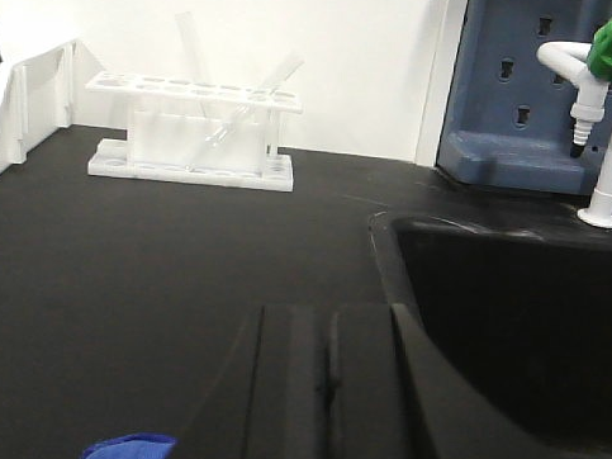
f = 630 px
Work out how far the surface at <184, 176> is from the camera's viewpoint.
68.5 cm.
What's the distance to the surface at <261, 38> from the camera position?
It's roughly 77.6 cm from the lens.
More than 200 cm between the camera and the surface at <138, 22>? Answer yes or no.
No.
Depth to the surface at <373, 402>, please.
About 9.0 cm from the camera.
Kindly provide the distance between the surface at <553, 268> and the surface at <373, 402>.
63.0 cm
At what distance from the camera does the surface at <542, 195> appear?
The surface at <542, 195> sits about 75.3 cm away.
